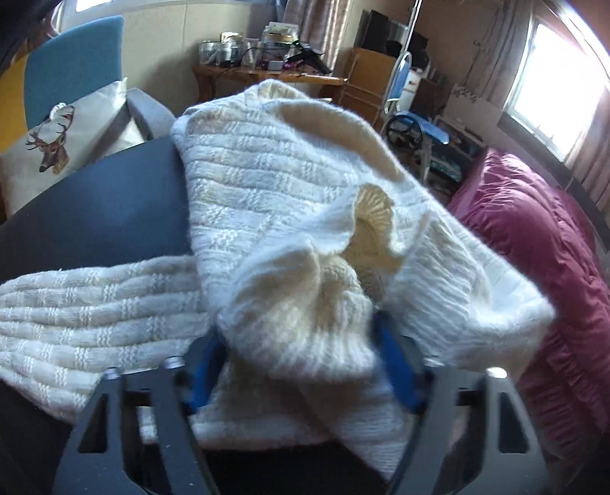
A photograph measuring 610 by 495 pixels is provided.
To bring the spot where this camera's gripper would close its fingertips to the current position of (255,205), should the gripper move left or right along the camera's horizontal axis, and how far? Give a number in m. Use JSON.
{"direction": "left", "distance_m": 0.029}

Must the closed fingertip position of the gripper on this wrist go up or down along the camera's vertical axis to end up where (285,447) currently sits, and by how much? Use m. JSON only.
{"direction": "down", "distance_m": 0.061}

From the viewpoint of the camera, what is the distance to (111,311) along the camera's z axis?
0.359 ft

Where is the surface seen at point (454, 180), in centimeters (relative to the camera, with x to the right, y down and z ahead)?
(112.6, -54.4, 139.2)

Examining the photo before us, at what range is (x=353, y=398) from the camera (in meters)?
0.087

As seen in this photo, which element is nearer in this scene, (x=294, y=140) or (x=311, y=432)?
(x=311, y=432)

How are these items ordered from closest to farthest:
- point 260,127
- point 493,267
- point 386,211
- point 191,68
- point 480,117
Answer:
point 386,211
point 493,267
point 260,127
point 191,68
point 480,117

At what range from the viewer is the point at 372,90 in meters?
1.367

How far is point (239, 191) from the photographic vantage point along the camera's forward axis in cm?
14.8

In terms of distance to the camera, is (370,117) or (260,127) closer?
(260,127)

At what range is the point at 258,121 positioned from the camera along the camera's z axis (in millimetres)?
191

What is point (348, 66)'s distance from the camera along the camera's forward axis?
4.462 ft

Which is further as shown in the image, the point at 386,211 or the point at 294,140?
the point at 294,140

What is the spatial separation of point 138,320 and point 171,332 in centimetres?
2.4

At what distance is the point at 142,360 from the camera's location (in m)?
0.099

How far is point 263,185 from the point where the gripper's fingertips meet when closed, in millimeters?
91

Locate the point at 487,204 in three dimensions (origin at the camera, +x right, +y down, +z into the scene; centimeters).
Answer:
(44.2, -11.8, 41.5)

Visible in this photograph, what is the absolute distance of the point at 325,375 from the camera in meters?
0.076

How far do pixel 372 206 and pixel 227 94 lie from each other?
3.972 ft

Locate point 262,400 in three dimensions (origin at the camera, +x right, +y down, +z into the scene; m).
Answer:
(-0.019, 0.072, 0.098)

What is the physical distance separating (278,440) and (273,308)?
7.3 centimetres

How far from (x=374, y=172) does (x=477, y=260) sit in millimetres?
122

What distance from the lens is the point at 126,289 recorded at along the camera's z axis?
0.122 m

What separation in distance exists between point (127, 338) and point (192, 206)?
94mm

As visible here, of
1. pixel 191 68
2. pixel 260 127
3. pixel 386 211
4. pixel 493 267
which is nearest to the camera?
pixel 386 211

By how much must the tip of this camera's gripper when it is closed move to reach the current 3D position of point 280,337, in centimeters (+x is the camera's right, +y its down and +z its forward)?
(-0.8, -0.8, -5.2)

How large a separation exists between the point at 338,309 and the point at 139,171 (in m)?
0.260
